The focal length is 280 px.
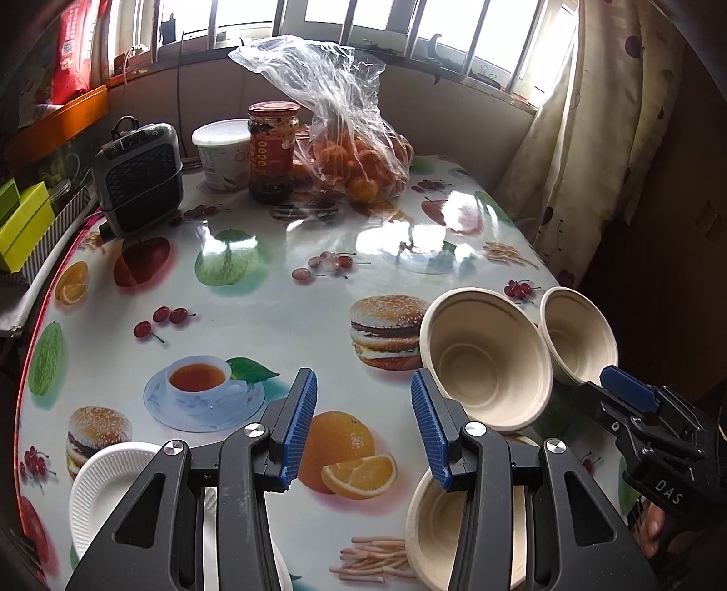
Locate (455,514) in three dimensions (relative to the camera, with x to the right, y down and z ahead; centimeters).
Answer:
(7.3, 16.3, 16.4)

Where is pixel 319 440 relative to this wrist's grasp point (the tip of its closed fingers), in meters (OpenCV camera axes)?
(-0.031, 0.065, 0.058)

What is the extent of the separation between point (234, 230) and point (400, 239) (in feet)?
0.683

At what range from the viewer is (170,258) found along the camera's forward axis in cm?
26.2

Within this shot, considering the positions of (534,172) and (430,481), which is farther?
(534,172)

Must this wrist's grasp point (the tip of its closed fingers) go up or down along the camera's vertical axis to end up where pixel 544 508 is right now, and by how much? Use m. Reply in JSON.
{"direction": "down", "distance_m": 0.018}

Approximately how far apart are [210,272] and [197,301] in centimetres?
3.7

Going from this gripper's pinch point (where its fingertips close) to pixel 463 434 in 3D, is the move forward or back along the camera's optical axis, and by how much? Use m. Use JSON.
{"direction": "back", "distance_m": 0.056}

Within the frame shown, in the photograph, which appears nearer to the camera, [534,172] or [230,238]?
[230,238]

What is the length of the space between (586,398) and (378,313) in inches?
7.73

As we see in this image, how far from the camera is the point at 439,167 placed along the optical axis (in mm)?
509

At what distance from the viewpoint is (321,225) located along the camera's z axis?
0.337 metres

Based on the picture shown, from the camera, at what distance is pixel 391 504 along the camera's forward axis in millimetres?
166

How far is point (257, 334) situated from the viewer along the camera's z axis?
232mm

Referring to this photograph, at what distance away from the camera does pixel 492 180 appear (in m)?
0.664

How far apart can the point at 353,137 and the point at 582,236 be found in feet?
1.590

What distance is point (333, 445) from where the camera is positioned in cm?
18.8

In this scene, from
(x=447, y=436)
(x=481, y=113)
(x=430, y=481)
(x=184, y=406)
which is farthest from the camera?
(x=481, y=113)

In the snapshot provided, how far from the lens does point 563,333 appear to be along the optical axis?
284 millimetres

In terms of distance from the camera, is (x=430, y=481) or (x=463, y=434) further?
(x=430, y=481)

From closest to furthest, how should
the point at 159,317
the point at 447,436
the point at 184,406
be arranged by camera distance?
the point at 447,436
the point at 184,406
the point at 159,317

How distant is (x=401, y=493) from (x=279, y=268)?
23.9 centimetres

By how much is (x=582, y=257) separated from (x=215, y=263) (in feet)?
2.139

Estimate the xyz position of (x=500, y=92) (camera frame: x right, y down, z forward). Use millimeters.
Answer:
(337, -520, 470)

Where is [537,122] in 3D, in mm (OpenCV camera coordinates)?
(428, -445, 473)

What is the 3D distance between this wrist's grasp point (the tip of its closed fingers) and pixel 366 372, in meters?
0.102

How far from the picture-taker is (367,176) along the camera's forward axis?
0.361m
